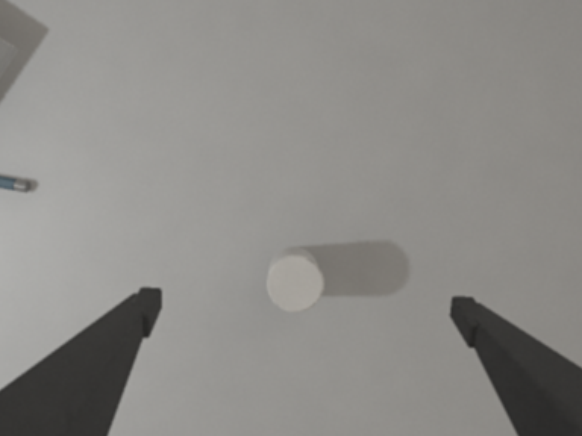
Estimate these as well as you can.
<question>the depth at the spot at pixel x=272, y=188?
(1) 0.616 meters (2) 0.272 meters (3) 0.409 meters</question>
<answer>(3)</answer>
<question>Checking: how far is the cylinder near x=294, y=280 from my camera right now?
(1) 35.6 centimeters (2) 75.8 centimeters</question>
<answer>(1)</answer>
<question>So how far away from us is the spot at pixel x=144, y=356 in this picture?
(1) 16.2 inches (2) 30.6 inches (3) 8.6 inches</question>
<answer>(1)</answer>
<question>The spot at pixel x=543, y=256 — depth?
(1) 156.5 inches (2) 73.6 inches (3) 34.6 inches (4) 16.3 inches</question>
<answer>(4)</answer>
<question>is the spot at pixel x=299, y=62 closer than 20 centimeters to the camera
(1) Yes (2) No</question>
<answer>(2)</answer>
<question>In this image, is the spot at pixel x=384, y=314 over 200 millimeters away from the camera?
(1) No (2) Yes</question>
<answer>(2)</answer>
